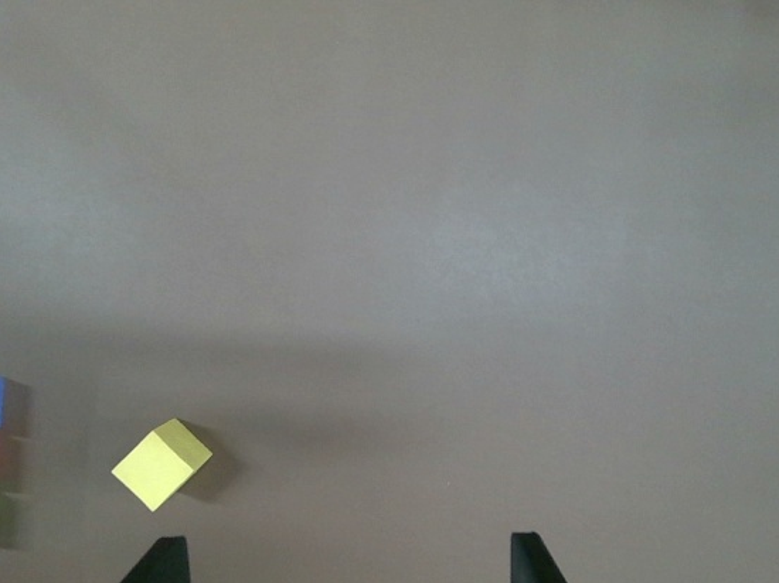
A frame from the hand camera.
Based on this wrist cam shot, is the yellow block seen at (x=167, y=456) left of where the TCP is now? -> Yes.
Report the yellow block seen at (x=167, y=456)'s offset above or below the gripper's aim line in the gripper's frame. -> 10.1 cm down.
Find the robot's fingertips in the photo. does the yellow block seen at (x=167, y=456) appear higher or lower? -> Higher.
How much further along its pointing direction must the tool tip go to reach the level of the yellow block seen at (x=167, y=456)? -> 38.2 cm.
